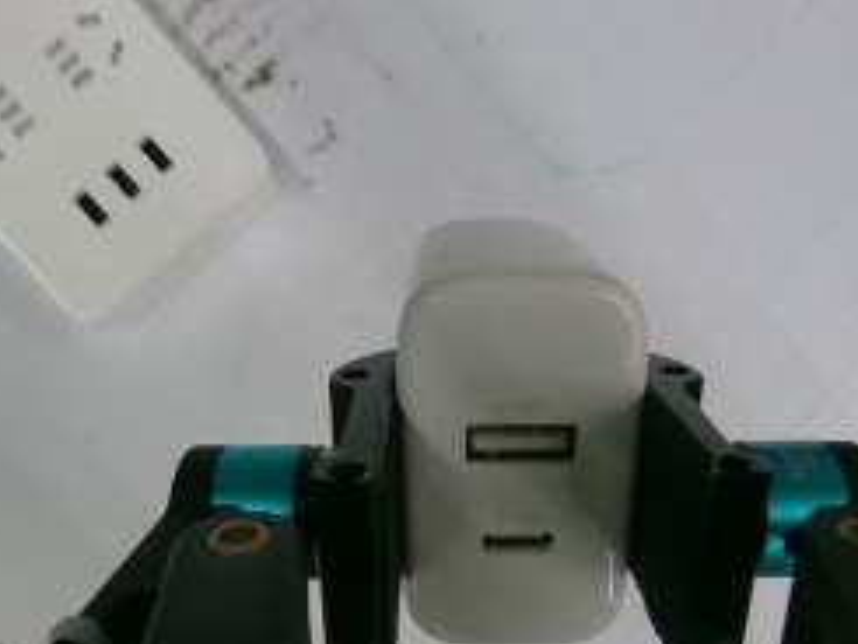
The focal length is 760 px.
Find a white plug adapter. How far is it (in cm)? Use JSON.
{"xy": [523, 323], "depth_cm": 9.6}
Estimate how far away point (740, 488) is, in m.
0.08
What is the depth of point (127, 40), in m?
0.25
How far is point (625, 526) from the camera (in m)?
0.11
